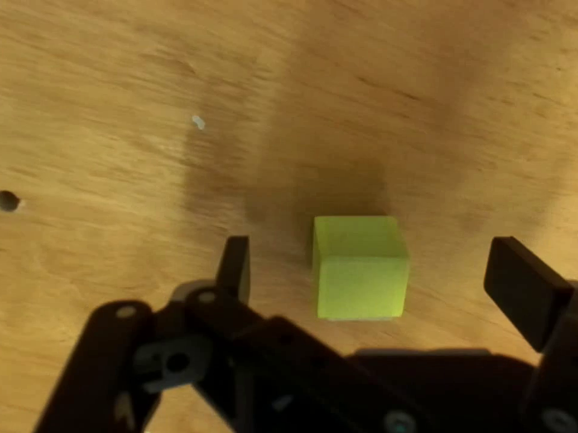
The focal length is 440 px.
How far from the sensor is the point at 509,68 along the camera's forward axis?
0.546 ft

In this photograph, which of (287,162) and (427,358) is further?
(287,162)

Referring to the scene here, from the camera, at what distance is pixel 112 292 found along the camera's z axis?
0.652ft

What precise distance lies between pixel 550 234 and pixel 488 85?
2.91 inches

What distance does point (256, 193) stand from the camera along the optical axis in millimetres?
183

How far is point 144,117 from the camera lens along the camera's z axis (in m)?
0.170

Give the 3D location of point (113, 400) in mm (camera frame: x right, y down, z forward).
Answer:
(-32, 33, 80)

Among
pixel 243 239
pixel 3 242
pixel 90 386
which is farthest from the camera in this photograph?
pixel 3 242

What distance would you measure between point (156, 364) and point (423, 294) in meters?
0.132

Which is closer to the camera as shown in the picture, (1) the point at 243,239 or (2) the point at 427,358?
(2) the point at 427,358

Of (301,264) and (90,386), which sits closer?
(90,386)

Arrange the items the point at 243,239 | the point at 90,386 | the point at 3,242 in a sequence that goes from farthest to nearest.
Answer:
the point at 3,242
the point at 243,239
the point at 90,386

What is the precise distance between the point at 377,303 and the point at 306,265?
4.3 cm

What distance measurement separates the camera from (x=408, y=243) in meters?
0.193

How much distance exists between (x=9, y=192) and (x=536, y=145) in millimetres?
214

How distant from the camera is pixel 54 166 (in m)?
0.177

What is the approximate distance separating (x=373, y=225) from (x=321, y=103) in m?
0.052

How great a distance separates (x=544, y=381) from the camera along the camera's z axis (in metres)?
0.076

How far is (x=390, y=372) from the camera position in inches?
3.52

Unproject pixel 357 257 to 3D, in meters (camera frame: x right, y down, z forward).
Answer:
(0.024, 0.014, 0.157)

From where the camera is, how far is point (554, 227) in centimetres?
19.1

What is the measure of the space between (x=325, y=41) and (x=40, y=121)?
11.2 cm

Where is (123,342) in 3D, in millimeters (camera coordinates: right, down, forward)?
(-36, 27, 95)
